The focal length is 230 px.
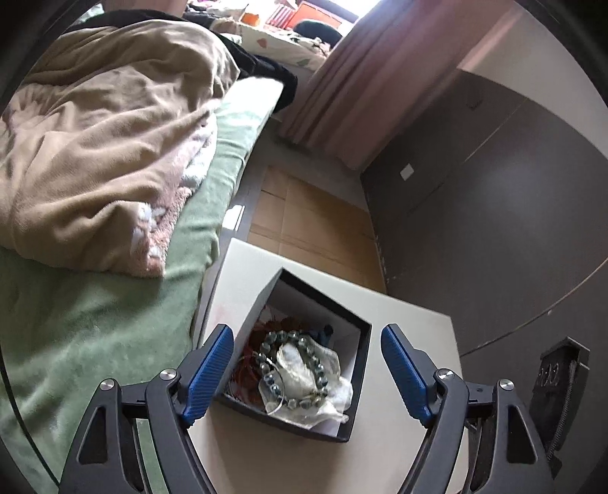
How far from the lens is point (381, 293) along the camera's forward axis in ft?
3.41

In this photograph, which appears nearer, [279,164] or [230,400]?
[230,400]

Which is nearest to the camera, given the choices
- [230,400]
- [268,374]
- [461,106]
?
[230,400]

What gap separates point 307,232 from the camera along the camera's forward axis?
101.5 cm

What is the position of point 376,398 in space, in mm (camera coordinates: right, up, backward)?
(83, -157, -232)

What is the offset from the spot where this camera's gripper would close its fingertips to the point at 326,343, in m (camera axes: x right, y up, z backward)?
(0.020, -0.040, -0.079)

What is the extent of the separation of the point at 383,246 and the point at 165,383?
122.1cm

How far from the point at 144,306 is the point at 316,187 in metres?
1.20

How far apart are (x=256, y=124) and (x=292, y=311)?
0.47m

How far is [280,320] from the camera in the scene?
0.21 metres

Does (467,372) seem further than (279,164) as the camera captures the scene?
No

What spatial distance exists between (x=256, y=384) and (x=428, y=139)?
139.8cm

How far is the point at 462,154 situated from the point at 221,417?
48.04 inches

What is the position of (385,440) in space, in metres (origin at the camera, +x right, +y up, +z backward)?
(0.092, -0.206, -0.202)

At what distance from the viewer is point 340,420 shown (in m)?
0.15

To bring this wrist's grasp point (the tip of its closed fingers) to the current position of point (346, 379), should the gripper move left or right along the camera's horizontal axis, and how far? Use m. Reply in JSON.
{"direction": "right", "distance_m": 0.035}

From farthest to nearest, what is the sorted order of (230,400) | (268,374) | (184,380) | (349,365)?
(349,365) > (268,374) > (230,400) > (184,380)

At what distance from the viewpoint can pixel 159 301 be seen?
0.587 ft

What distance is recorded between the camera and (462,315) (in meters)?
0.67

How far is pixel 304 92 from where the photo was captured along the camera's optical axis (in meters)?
1.08

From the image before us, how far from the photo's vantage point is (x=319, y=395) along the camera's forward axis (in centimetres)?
16.3

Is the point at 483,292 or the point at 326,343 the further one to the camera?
the point at 483,292

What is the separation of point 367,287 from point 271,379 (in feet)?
2.98

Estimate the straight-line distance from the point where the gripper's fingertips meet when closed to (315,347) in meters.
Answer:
0.07

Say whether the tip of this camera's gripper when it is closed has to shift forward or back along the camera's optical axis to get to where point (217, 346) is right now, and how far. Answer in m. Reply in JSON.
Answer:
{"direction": "back", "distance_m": 0.035}

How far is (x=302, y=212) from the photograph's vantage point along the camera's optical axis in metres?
1.07

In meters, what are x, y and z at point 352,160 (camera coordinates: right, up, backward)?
(0.319, 0.705, -1.475)
